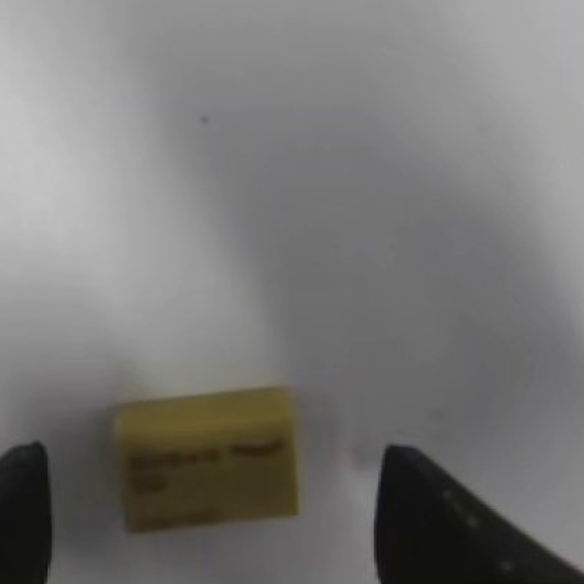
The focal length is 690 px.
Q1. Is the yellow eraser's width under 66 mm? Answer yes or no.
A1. yes

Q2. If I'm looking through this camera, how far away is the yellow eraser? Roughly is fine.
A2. approx. 121 mm

